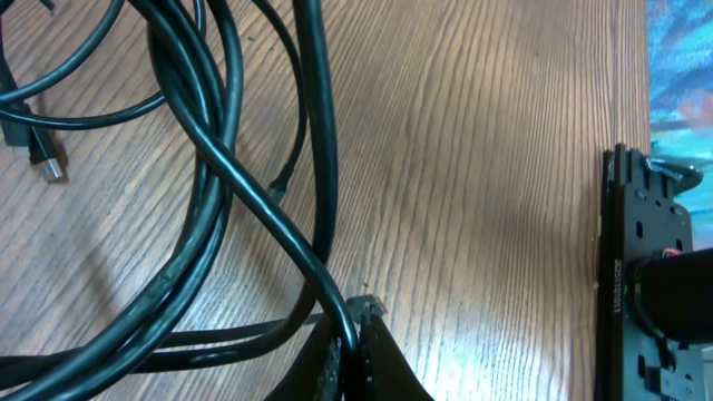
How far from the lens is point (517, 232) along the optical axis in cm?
30.4

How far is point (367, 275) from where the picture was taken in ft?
0.851

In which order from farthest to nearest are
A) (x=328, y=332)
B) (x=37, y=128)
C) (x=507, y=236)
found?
(x=507, y=236), (x=37, y=128), (x=328, y=332)

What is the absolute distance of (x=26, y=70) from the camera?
0.253 metres

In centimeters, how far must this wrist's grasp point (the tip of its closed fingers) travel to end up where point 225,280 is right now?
16.5

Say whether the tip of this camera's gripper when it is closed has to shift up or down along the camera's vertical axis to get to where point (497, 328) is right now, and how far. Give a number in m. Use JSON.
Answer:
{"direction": "down", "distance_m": 0.061}

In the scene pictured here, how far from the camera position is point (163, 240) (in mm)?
234

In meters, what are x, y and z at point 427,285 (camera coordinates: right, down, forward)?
(0.051, 0.062, 0.267)

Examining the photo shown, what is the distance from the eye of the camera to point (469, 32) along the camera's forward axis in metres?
0.381

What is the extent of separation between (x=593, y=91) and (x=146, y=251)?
45.4 centimetres

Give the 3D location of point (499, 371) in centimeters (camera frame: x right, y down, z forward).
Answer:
(10.1, 12.2, 25.7)

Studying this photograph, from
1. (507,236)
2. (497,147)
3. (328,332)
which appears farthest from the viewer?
(497,147)

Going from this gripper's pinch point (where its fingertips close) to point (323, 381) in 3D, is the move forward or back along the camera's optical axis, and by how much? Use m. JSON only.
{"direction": "back", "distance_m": 0.035}

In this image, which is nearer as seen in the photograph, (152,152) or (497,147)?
(152,152)

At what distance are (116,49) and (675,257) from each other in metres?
0.448

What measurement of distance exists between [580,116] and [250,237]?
35.2 cm

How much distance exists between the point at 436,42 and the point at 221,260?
28.8 centimetres

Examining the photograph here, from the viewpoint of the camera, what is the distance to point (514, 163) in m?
0.331

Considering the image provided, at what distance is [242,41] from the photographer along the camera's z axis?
30.7 cm

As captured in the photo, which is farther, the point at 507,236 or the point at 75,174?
the point at 507,236

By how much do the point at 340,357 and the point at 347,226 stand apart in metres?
0.192

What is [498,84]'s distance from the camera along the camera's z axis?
36.3 cm

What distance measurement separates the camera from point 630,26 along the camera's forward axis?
46.0 cm

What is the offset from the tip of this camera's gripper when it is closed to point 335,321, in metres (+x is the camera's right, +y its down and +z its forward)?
(-0.004, -0.006, -0.013)

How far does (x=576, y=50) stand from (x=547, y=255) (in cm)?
26.4

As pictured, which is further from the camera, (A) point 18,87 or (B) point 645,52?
(B) point 645,52

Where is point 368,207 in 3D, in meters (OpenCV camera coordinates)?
(0.008, 0.005, 0.279)
